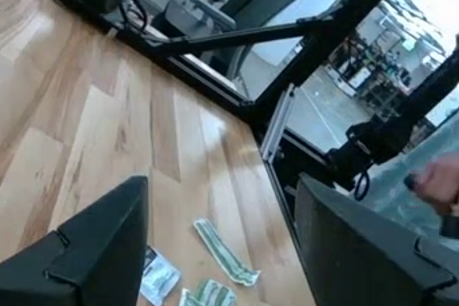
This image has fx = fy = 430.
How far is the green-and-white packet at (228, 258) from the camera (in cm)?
43.5
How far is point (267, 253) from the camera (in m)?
0.50
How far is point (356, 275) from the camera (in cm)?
7.6
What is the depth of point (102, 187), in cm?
40.2
